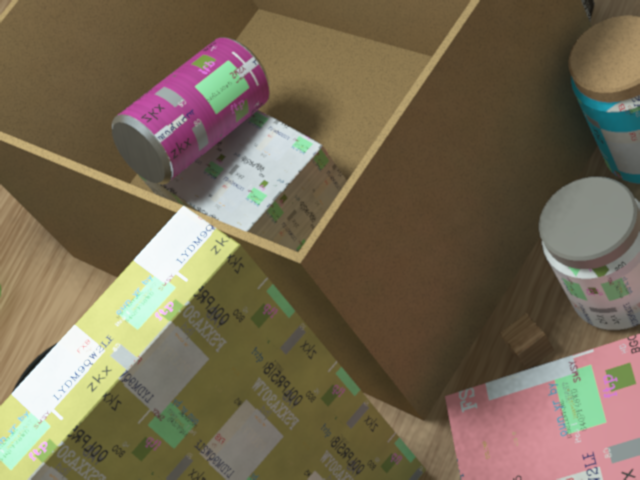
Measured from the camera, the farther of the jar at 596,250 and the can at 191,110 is the can.
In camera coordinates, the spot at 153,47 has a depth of 1305 millimetres.
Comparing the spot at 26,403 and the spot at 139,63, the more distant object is the spot at 139,63.
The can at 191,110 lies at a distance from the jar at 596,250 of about 349 millimetres.
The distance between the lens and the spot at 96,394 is 808 millimetres.
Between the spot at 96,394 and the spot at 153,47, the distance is 560 millimetres.
